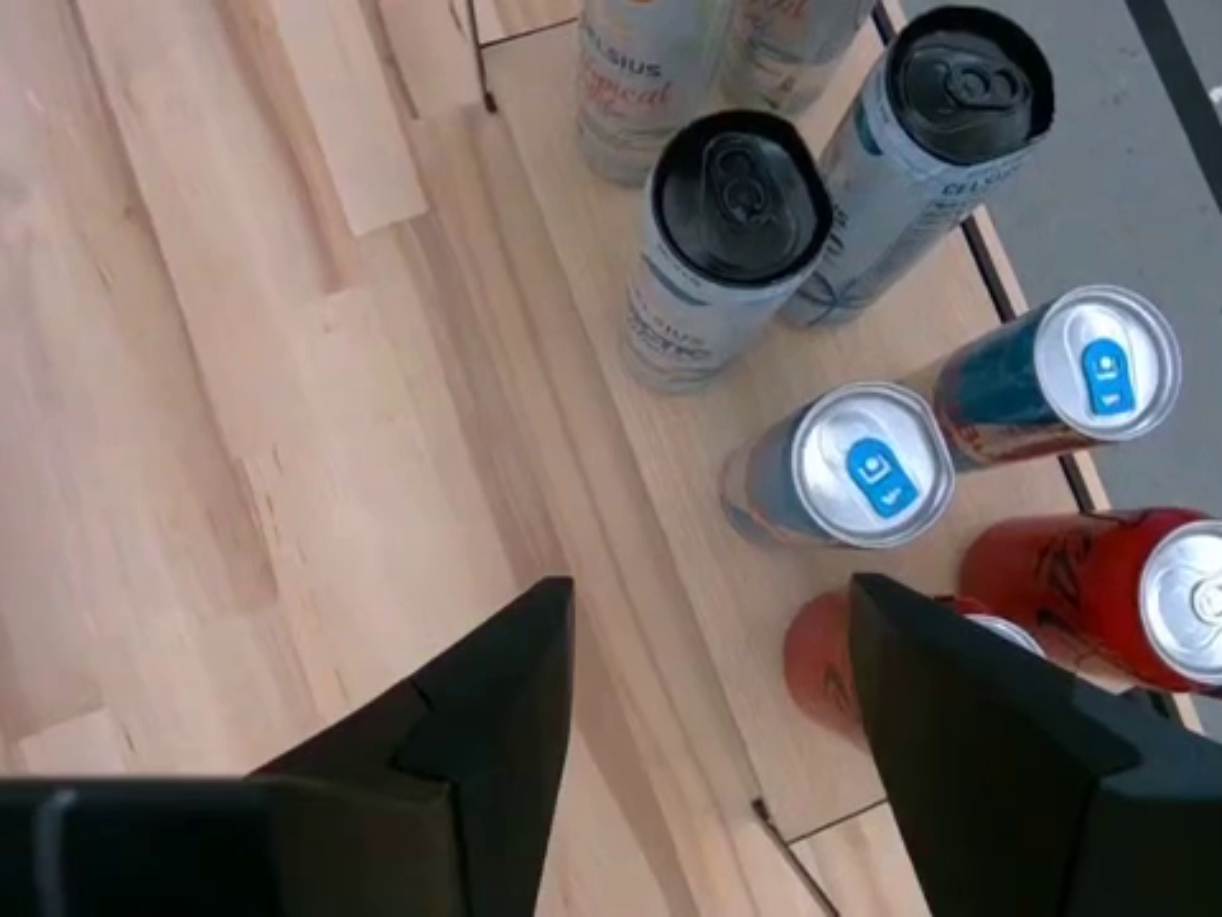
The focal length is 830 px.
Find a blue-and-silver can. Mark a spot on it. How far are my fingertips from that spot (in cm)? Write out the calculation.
Where the fingertips would meet: pixel (724, 605), depth ≈ 10.9 cm
Blue-and-silver can: pixel (1060, 383), depth ≈ 27.0 cm
Ahead = object depth − fingertip depth = 27.0 − 10.9 = 16.1 cm
Right of the fingertips ≈ 12.6 cm
Down from the fingertips ≈ -4.5 cm
Distance = √(ahead² + right² + down²) = √(16.1² + 12.6² + (-4.5)²) = 20.9 cm
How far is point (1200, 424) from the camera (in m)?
1.356
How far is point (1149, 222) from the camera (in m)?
1.389
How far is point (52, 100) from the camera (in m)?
0.423
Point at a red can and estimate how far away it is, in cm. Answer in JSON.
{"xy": [815, 638], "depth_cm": 34.4}
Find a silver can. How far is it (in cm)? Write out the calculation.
Position in the image: (838, 482)
Edge pixels: (837, 388), (837, 546)
Size in the image = 546 − 388 = 158 px
Actual size ≈ 5.0 cm
Distance = focal length × actual size ÷ size in the image = 830 × 5.0 ÷ 158 = 26.3 cm
